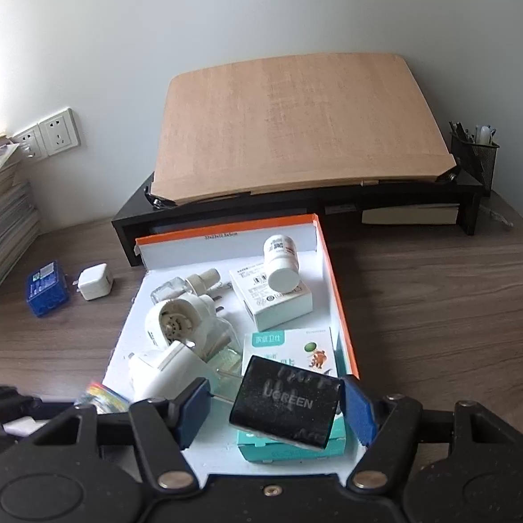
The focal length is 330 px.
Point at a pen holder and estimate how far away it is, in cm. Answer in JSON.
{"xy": [477, 159], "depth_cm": 44.6}
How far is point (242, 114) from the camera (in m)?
0.399
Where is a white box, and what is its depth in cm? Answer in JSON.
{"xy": [269, 308], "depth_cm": 29.7}
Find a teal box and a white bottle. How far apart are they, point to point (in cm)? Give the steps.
Teal box: pixel (257, 449), depth ~ 19.6 cm
White bottle: pixel (279, 248), depth ~ 30.5 cm
Offset across the image ~ 14.4 cm
Depth offset = 30.5 - 19.6 = 10.9 cm
Total distance = sqrt(offset across the image**2 + depth offset**2) = sqrt(14.4**2 + 10.9**2) = 18.1 cm
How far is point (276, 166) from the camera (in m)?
0.359
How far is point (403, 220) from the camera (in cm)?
41.3
